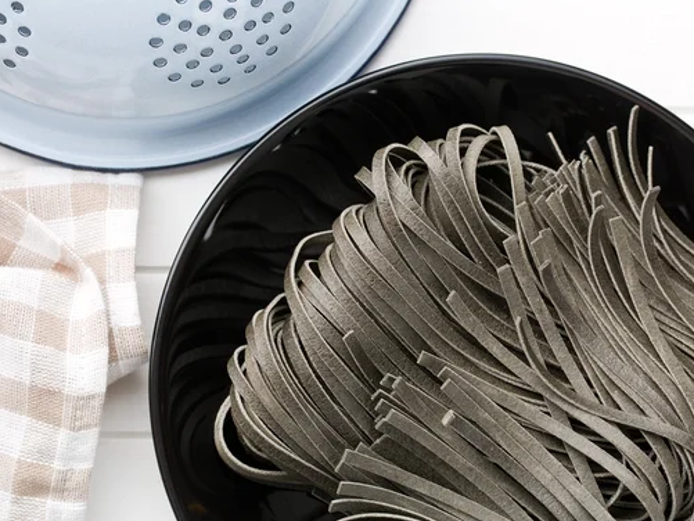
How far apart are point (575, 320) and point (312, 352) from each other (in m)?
0.14

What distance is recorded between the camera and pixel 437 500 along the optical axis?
55 cm

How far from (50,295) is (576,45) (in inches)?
14.9

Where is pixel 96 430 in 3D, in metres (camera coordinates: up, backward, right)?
(-0.11, -0.65, -0.16)

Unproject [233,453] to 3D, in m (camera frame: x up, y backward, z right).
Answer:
(-0.11, -0.60, -0.07)

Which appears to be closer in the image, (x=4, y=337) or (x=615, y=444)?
(x=615, y=444)

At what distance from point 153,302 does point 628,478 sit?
0.32 metres

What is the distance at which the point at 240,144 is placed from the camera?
66 centimetres

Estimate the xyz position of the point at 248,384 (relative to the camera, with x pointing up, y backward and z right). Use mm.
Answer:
(-68, -572, -54)

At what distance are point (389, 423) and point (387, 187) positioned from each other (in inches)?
4.9

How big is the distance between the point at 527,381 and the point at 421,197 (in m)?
0.12

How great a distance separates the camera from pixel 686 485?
1.79ft

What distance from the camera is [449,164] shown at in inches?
22.1

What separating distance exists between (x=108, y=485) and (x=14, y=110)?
9.8 inches

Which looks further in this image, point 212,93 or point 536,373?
point 212,93

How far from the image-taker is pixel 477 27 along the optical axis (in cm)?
69

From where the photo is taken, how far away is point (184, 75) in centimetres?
60

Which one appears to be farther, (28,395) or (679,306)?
(28,395)

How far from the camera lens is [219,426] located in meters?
0.60

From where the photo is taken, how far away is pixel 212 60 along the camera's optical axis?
60 centimetres

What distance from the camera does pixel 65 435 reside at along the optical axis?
0.65 metres
